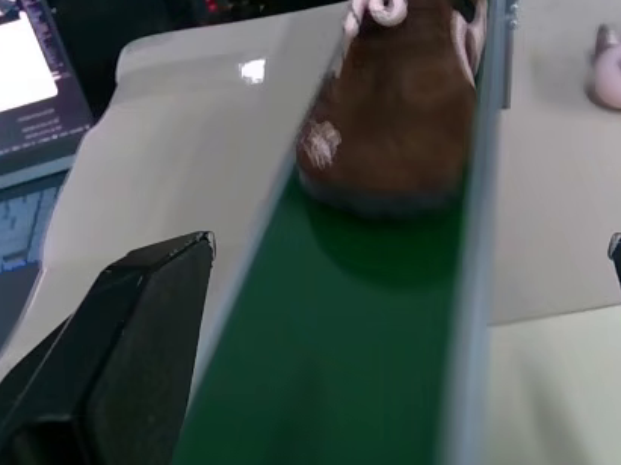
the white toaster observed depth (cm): No white toaster in this image.
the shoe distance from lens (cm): 20.5
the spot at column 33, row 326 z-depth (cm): 30.5
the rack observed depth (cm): Can't see any rack.
